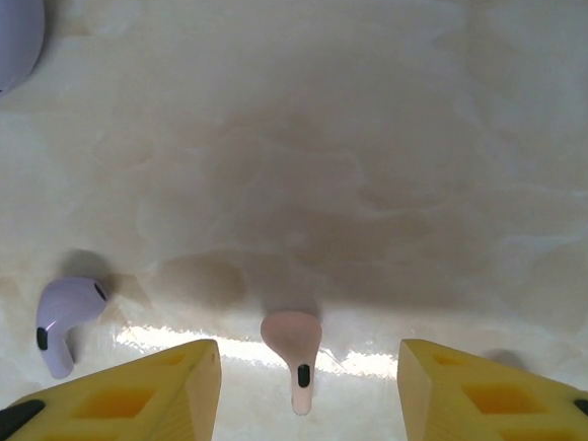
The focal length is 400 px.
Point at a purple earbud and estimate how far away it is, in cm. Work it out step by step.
Position in the image: (66, 314)
Opposite edges: (42, 358), (85, 278)
Size in pixels = √((85 − 42)² + (358 − 278)²) = 91 px
Real size ≈ 2.4 cm
Distance = focal length × real size ÷ size in pixels = 400 × 2.4 ÷ 91 = 10.5 cm
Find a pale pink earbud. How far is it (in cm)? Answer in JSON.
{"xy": [295, 351], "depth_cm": 10.5}
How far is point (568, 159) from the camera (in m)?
0.103
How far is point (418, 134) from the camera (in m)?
0.103
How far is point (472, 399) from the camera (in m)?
0.070
